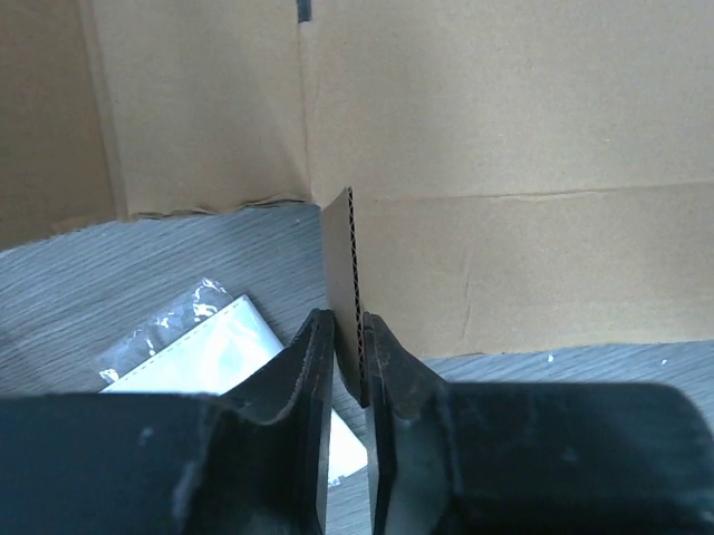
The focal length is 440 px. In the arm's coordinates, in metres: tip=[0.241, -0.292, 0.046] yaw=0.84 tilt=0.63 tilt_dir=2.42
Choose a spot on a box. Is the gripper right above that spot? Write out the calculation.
Box: pixel (519, 145)
Where the gripper would land: (349, 295)
Gap right in the picture ≈ 0.063 m
Gap up in the picture ≈ 0.060 m
Picture right, in the arm's axes = (cos(yaw), sin(yaw)) = (cos(0.84), sin(0.84)) = (0.667, 0.745)
Picture up, in the arm's axes = (-sin(yaw), cos(yaw)) = (-0.745, 0.667)
Move = gap right · picture right + gap up · picture up = 0.063 · (0.667, 0.745) + 0.060 · (-0.745, 0.667) = (-0.003, 0.087) m
Target = tip + move = (0.241, -0.292) + (-0.003, 0.087) = (0.238, -0.205) m
Distance to move = √((-0.003)² + 0.087²) = 0.087 m
Lined up (within 0.02 m)? 0.087 ≥ 0.02, so no
